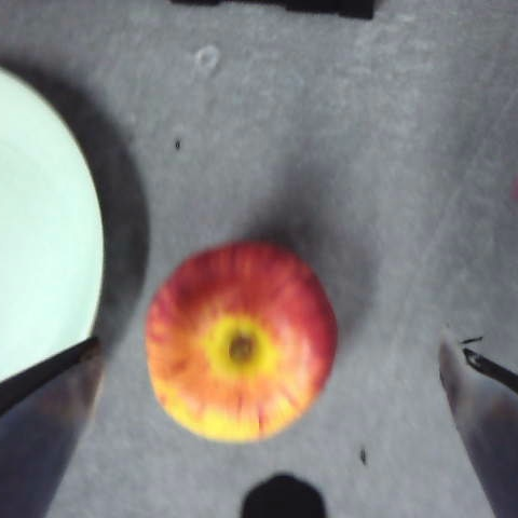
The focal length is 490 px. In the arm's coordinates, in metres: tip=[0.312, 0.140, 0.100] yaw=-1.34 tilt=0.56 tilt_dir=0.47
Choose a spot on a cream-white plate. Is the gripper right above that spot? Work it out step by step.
Cream-white plate: at (14, 221)
Where the gripper would land: (287, 350)
Offset right in the image ≈ -0.145 m
Offset up in the image ≈ 0.061 m
Image right, in the arm's axes = (cos(yaw), sin(yaw)) = (cos(-1.34), sin(-1.34)) = (0.229, -0.973)
Image up, in the arm's axes = (-sin(yaw), cos(yaw)) = (0.973, 0.229)
Move = offset right * image right + offset up * image up = -0.145 * (0.229, -0.973) + 0.061 * (0.973, 0.229) = (0.026, 0.155) m
New position = tip + move = (0.312, 0.140) + (0.026, 0.155) = (0.338, 0.295) m
Length of the move = sqrt(0.026^2 + 0.155^2) = 0.157 m
Lined up (within 0.02 m)? 0.157 >= 0.02, so no
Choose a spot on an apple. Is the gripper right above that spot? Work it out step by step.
Apple: at (242, 324)
Where the gripper would land: (287, 350)
Offset right in the image ≈ -0.015 m
Offset up in the image ≈ 0.009 m
Image right, in the arm's axes = (cos(yaw), sin(yaw)) = (cos(-1.34), sin(-1.34)) = (0.229, -0.973)
Image up, in the arm's axes = (-sin(yaw), cos(yaw)) = (0.973, 0.229)
Move = offset right * image right + offset up * image up = -0.015 * (0.229, -0.973) + 0.009 * (0.973, 0.229) = (0.005, 0.017) m
New position = tip + move = (0.312, 0.140) + (0.005, 0.017) = (0.317, 0.157) m
Length of the move = sqrt(0.005^2 + 0.017^2) = 0.018 m
Lined up (within 0.02 m)? 0.018 < 0.02, so yes
